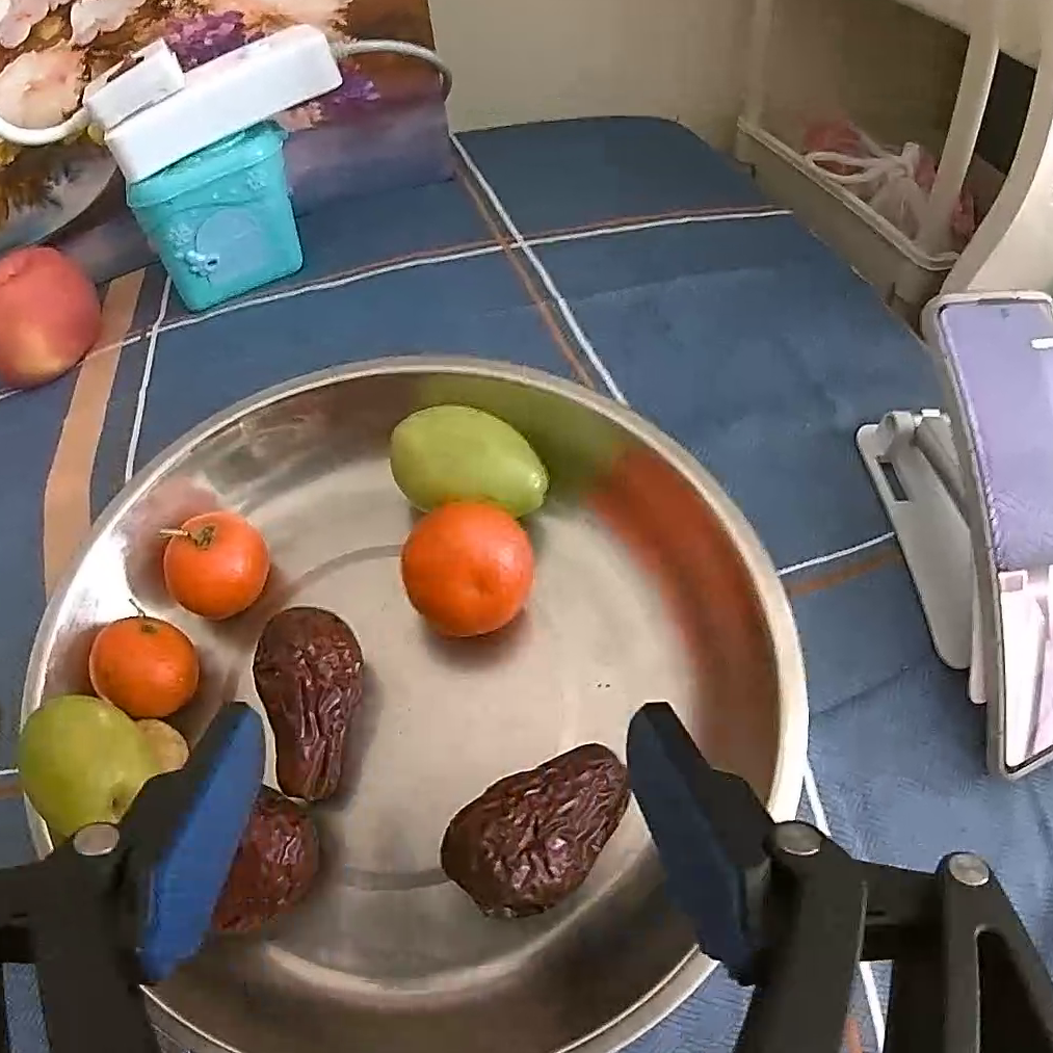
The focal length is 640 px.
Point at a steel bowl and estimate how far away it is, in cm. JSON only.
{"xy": [383, 994], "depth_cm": 14.1}
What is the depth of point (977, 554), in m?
0.15
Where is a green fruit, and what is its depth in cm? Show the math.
Position in the image: (446, 449)
Opposite edges: (390, 455), (543, 464)
Apparent size = sqrt((543 - 390)**2 + (464 - 455)**2) = 153 px
True size ~ 4.9 cm
Depth = focal length * true size / apparent size = 640 * 4.9 / 153 = 20.5 cm
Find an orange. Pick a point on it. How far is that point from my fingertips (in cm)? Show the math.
Where the fingertips would meet: at (446, 722), depth ~ 12.9 cm
Orange: at (470, 561), depth ~ 17.5 cm
Forward = object depth - fingertip depth = 17.5 - 12.9 = 4.6 cm
Right of the fingertips ~ 0.7 cm
Down from the fingertips ~ -3.2 cm
Straight-line distance = sqrt(forward**2 + right**2 + down**2) = sqrt(4.6**2 + 0.7**2 + (-3.2)**2) = 5.6 cm
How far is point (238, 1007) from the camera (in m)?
0.13
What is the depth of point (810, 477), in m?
0.21
